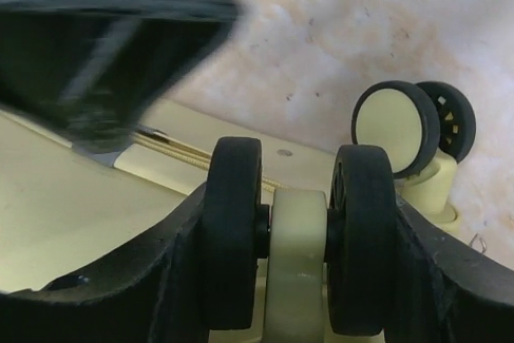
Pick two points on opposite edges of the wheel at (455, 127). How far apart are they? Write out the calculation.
Real size ≈ 4.6 cm
Opposite edges: (440, 82), (465, 156)
Apparent size = √((465 − 440)² + (156 − 82)²) = 78 px
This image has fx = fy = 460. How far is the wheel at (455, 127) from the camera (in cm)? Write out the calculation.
Depth = focal length × real size ÷ apparent size = 460 × 4.6 ÷ 78 = 27.1 cm
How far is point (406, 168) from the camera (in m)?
0.244
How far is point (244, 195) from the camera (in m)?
0.115
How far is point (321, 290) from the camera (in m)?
0.117
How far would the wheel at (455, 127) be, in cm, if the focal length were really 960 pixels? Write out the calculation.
Depth = focal length × real size ÷ apparent size = 960 × 4.6 ÷ 78 = 56.6 cm
